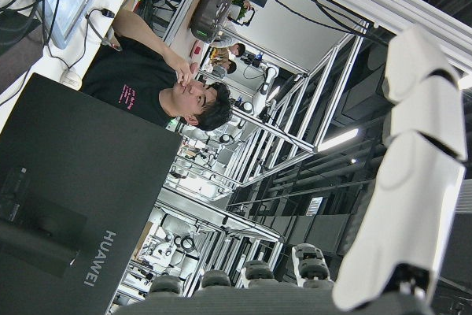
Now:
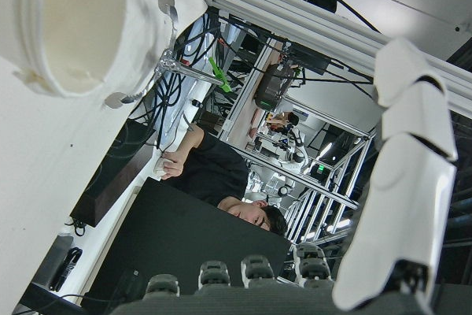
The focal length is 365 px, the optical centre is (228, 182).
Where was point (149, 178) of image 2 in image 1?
[34, 73]
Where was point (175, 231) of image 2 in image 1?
[63, 127]
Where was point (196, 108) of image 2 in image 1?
[108, 19]
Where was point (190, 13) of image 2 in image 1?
out of view
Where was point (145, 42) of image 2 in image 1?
out of view
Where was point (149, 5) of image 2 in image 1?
out of view
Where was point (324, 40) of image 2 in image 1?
out of view
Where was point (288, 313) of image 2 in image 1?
on the gripper
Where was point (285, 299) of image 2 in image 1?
on the gripper
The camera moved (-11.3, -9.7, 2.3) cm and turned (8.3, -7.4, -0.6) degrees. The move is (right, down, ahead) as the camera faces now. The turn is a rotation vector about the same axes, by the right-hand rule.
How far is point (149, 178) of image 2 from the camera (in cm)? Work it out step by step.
In image 1: (34, 73)
Lens distortion: small
Corrected for the turn = (34, 73) rotated by (-8.3, 7.4, 0.6) degrees = (97, 131)
Parallax in x = 97 - 149 = -52 px
Pixels from centre = 97 - 228 = -131 px
Depth = (focal length * move right - pixels from centre * move ahead) / parallax = (365 * (-11.3) - (-131) * 2.3) / (-52) = (-4124.5 - (-301.3)) / (-52) = -3823.2 / (-52) = 73.5 cm
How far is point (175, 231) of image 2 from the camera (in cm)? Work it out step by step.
In image 1: (63, 127)
Lens distortion: small
Corrected for the turn = (63, 127) rotated by (-8.3, 7.4, 0.6) degrees = (119, 180)
Parallax in x = 119 - 175 = -56 px
Pixels from centre = 119 - 228 = -109 px
Depth = (focal length * move right - pixels from centre * move ahead) / parallax = (365 * (-11.3) - (-109) * 2.3) / (-56) = (-4124.5 - (-250.7)) / (-56) = -3873.8 / (-56) = 69.2 cm
